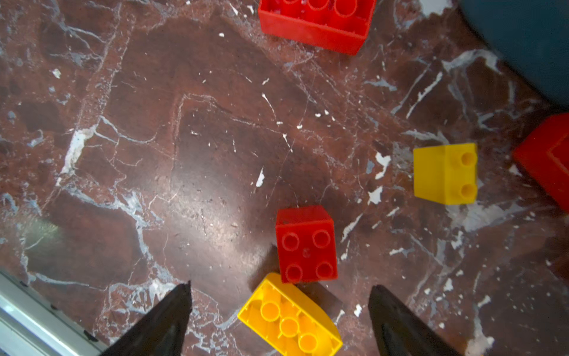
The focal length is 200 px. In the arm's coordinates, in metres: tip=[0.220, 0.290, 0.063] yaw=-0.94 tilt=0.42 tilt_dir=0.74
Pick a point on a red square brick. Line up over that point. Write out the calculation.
Red square brick: pixel (304, 247)
Going straight down, the gripper lands at: (280, 276)
Offset right in the picture ≈ 0.013 m
Offset up in the picture ≈ 0.015 m
Picture right, in the arm's axes = (cos(yaw), sin(yaw)) = (cos(-0.94), sin(-0.94)) = (0.590, -0.808)
Picture up, in the arm's axes = (-sin(yaw), cos(yaw)) = (0.808, 0.590)
Move = offset right × picture right + offset up × picture up = 0.013 × (0.590, -0.808) + 0.015 × (0.808, 0.590) = (0.020, -0.002) m
Target = tip + move = (0.220, 0.290) + (0.020, -0.002) = (0.240, 0.288) m
Length of the move = √(0.020² + (-0.002)²) = 0.02010 m
Already lined up (within 0.02 m)? 0.02010 ≥ 0.02, so no
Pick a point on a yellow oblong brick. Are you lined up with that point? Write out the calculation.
Yellow oblong brick: pixel (289, 320)
Going straight down, the gripper lands at: (280, 276)
Offset right in the picture ≈ 0.006 m
Offset up in the picture ≈ -0.039 m
Picture right, in the arm's axes = (cos(yaw), sin(yaw)) = (cos(-0.94), sin(-0.94)) = (0.590, -0.808)
Picture up, in the arm's axes = (-sin(yaw), cos(yaw)) = (0.808, 0.590)
Move = offset right × picture right + offset up × picture up = 0.006 × (0.590, -0.808) + (-0.039) × (0.808, 0.590) = (-0.028, -0.028) m
Target = tip + move = (0.220, 0.290) + (-0.028, -0.028) = (0.192, 0.262) m
Length of the move = √((-0.028)² + (-0.028)²) = 0.040 m
Lined up (within 0.02 m)? 0.040 ≥ 0.02, so no
